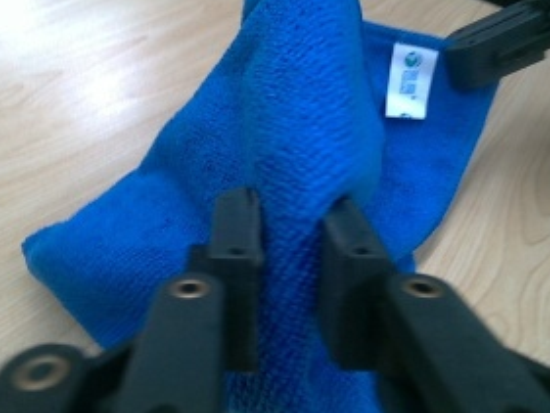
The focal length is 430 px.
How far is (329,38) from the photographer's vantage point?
11.7cm

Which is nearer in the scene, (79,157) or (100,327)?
(100,327)

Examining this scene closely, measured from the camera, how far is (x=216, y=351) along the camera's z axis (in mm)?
57

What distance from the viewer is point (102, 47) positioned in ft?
0.94

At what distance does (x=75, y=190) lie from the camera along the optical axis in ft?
0.66

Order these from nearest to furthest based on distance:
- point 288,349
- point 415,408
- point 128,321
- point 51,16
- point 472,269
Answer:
point 415,408, point 288,349, point 128,321, point 472,269, point 51,16

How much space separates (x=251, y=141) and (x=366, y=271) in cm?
5.1

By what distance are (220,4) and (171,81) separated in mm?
124

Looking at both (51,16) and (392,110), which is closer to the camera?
(392,110)

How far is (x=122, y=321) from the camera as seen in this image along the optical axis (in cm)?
13.0

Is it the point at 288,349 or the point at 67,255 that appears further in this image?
the point at 67,255

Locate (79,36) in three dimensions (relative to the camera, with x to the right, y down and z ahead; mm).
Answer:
(-141, -122, 290)

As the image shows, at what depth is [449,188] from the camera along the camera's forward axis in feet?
0.69

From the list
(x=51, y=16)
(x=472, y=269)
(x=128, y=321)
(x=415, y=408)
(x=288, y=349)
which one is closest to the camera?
(x=415, y=408)

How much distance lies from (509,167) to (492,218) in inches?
2.03

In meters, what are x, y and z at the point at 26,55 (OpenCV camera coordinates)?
(-0.165, -0.100, 0.265)

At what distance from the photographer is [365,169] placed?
0.10 metres

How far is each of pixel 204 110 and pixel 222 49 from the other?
0.608ft

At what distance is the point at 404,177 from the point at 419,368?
0.525 feet

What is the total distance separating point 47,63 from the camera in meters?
0.26

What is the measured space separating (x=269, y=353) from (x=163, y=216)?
64 mm

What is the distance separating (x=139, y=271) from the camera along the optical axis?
0.405 feet

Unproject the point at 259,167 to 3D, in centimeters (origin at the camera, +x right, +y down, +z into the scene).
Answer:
(-0.4, -1.0, 10.4)
